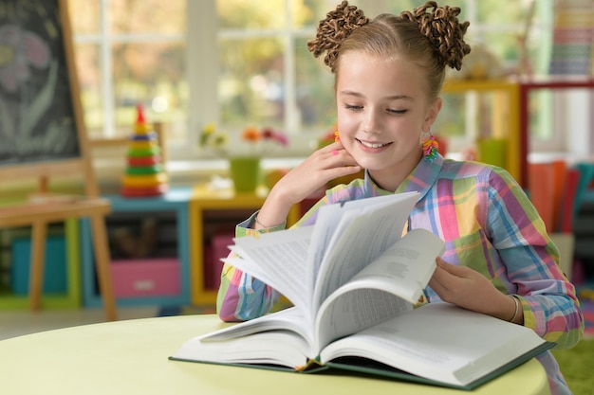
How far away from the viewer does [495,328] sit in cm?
107

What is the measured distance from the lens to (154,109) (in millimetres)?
4168

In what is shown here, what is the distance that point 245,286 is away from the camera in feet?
4.27

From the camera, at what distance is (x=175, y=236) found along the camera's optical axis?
3.84 m

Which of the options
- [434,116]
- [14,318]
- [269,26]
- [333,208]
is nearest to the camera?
[333,208]

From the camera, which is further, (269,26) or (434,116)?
(269,26)

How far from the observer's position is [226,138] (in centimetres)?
372

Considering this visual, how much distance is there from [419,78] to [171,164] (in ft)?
9.65

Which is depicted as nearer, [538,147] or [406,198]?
[406,198]

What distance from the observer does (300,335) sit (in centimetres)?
106

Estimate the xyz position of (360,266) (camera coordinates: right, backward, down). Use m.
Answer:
(0.07, -1.04, 0.08)

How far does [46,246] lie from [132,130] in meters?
0.72

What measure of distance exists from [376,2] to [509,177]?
2.86 m

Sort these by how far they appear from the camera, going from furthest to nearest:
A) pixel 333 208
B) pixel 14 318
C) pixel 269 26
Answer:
pixel 269 26 > pixel 14 318 > pixel 333 208

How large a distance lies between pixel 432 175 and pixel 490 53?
238 cm

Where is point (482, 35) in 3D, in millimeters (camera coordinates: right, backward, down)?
(813, -4172, -711)

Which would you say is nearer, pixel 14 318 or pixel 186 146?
pixel 14 318

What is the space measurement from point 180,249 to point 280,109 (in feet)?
2.97

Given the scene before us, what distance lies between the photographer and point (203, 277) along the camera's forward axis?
3.67 meters

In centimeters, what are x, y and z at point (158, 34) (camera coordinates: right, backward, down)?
(-59, -410, -70)

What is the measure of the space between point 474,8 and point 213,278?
1654 millimetres

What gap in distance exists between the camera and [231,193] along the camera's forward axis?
3.70 metres

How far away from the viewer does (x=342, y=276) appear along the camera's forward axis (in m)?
1.01
